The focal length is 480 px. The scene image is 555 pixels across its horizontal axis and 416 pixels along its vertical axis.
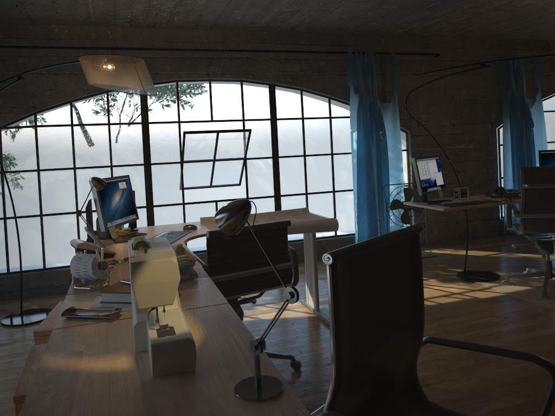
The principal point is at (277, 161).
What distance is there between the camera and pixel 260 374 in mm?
1019

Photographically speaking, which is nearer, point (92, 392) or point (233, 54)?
point (92, 392)

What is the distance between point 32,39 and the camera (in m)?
4.42

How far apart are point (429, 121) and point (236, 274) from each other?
404cm

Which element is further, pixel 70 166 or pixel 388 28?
pixel 70 166

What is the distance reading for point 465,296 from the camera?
383 centimetres

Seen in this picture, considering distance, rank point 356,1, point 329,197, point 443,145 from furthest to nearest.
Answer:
point 329,197 > point 443,145 > point 356,1

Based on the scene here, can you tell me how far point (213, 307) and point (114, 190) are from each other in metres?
1.66

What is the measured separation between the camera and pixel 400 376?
4.46ft

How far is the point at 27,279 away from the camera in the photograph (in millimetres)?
4429

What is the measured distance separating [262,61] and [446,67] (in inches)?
92.0

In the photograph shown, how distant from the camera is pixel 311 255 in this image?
141 inches

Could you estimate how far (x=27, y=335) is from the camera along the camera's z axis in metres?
3.44

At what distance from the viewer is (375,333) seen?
1184 mm

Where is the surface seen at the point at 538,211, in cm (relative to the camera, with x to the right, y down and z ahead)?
(205, 39, 377)

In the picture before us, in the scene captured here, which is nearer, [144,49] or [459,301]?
[459,301]

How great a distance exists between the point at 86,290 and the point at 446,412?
134 cm

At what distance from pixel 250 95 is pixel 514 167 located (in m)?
13.7

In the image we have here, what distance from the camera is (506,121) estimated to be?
19.6ft

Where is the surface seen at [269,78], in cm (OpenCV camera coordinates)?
(-9, -89, 514)

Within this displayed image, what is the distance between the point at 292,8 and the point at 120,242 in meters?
2.61

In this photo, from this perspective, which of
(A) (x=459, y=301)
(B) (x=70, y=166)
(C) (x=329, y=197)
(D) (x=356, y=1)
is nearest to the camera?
(A) (x=459, y=301)

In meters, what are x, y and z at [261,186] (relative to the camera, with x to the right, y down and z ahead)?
(-0.56, 0.86, 16.84)
